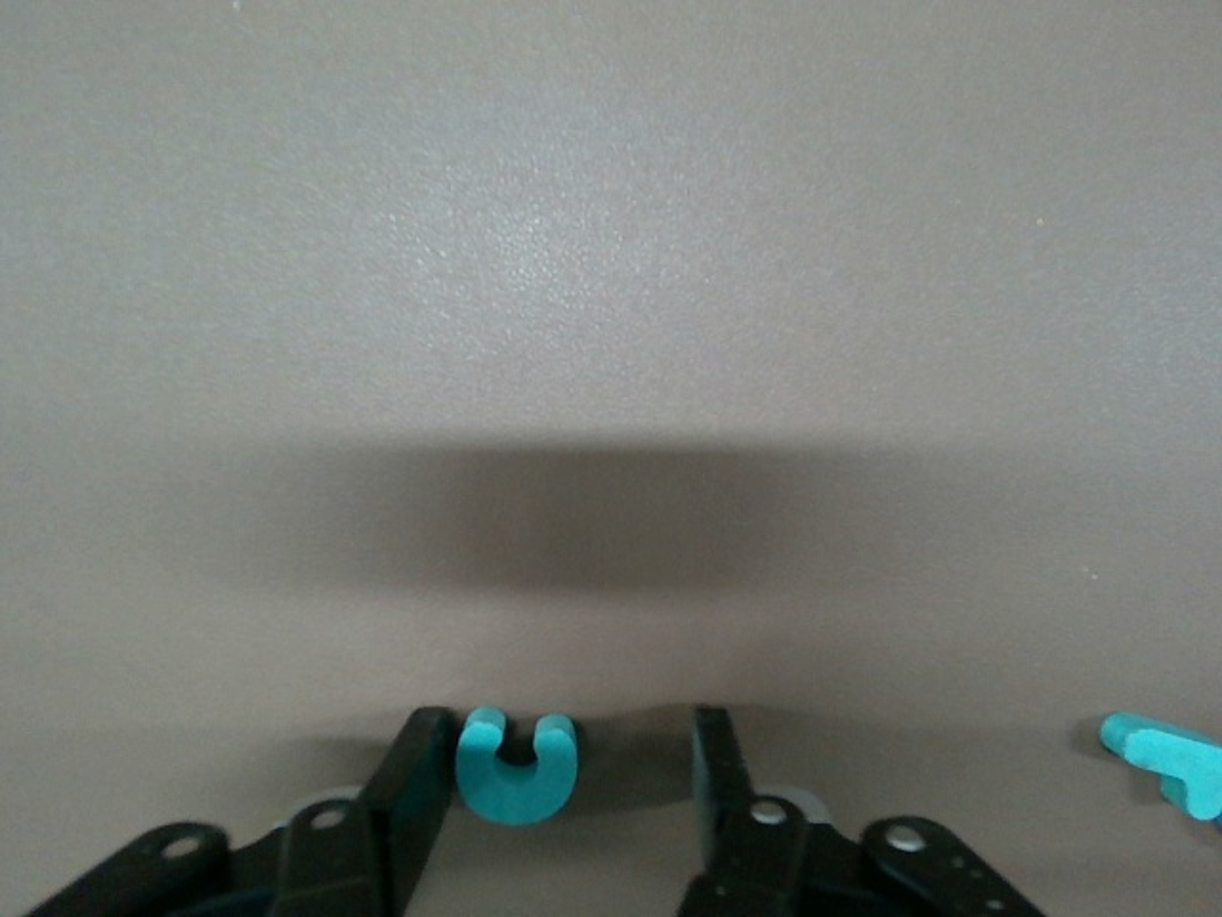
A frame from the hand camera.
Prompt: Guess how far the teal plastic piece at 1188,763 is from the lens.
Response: around 6.0 inches

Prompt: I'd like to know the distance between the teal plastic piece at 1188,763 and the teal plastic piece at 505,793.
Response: around 5.6 inches

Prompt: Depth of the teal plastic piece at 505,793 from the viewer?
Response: around 5.9 inches

